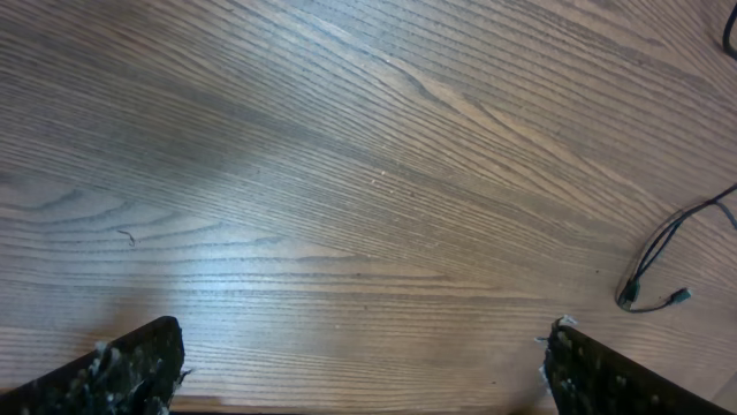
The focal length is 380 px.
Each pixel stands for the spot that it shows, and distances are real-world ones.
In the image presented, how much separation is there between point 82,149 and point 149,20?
0.308ft

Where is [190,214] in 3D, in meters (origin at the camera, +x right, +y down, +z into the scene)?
(-0.135, 0.005, 0.280)

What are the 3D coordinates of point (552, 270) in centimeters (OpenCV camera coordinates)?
(21.3, 7.2, 43.5)

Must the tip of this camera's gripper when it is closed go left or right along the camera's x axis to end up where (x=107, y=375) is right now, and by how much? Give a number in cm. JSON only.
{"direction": "left", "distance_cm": 4.8}

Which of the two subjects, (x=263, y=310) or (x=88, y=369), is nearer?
(x=88, y=369)

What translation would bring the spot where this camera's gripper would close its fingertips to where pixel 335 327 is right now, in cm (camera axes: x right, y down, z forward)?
(-3.3, 8.5, 27.5)

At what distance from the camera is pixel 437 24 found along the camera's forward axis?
27.6 centimetres

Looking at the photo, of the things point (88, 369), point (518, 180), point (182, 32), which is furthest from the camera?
point (518, 180)

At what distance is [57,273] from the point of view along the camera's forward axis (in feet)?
0.879

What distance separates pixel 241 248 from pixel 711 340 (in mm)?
800

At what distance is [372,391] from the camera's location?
0.428 metres

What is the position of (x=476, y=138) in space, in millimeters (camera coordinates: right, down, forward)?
(93, -61, 328)

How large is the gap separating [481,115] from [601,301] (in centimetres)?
34.2

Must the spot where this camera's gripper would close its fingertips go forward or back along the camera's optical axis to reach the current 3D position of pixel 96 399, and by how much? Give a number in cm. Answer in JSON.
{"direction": "back", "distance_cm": 2.9}

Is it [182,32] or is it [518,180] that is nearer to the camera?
[182,32]

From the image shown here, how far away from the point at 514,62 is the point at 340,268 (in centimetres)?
23.0

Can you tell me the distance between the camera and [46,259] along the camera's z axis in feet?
0.860

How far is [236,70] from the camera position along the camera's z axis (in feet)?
0.815

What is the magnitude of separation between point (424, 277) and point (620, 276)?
0.956 ft

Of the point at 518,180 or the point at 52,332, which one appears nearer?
the point at 52,332

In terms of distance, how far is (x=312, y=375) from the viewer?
0.388m

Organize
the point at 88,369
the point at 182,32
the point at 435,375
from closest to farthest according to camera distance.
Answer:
the point at 88,369
the point at 182,32
the point at 435,375

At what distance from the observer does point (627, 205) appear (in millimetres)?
428

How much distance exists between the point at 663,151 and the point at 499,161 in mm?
216

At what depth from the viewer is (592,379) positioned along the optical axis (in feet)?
0.252

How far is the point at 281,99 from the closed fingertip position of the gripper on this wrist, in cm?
21.2

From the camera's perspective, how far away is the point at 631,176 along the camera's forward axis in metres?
0.410
